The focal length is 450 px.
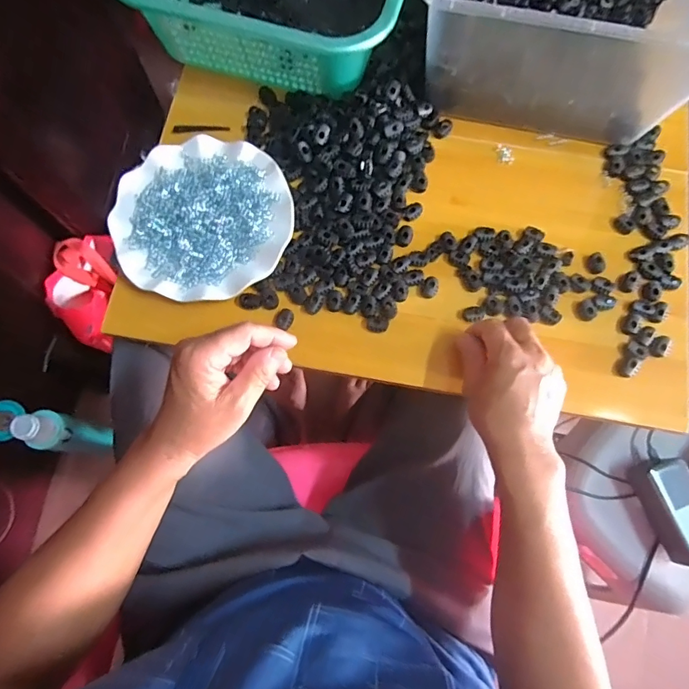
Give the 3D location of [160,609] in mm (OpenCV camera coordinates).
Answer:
(-176, 254, 414)

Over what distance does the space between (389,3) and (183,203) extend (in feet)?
0.920

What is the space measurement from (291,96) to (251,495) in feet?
1.514

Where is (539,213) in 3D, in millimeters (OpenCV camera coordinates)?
(214, -142, 503)

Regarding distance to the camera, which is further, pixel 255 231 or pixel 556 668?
pixel 255 231

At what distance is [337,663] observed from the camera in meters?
0.304

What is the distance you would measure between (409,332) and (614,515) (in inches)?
17.06

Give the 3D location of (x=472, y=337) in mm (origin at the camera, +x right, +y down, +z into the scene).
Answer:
(119, -6, 418)

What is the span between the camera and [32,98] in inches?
27.11

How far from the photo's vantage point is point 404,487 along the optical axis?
1.595 feet

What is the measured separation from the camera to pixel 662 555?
591mm

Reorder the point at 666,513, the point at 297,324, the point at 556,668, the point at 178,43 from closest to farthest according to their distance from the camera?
1. the point at 556,668
2. the point at 297,324
3. the point at 178,43
4. the point at 666,513

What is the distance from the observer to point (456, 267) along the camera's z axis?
480 mm

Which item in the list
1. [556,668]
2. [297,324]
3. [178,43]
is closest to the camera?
[556,668]

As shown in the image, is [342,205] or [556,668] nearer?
[556,668]

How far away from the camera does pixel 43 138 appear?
0.726m

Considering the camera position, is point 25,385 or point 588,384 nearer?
point 588,384

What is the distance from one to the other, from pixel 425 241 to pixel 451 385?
0.519 ft

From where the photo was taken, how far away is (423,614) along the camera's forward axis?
1.467 feet

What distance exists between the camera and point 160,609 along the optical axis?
414 millimetres

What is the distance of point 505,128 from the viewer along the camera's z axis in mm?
532

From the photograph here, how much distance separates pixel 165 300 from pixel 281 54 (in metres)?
0.287

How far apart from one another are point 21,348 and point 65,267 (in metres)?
0.169
